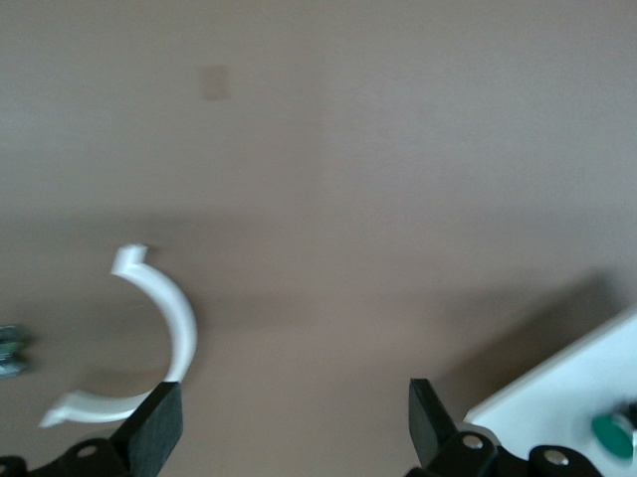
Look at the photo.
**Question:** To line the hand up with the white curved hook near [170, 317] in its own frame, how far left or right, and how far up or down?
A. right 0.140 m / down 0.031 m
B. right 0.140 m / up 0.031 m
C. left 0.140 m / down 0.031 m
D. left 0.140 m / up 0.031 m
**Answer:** C.

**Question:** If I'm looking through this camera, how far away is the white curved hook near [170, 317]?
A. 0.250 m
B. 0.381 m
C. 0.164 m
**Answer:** B.

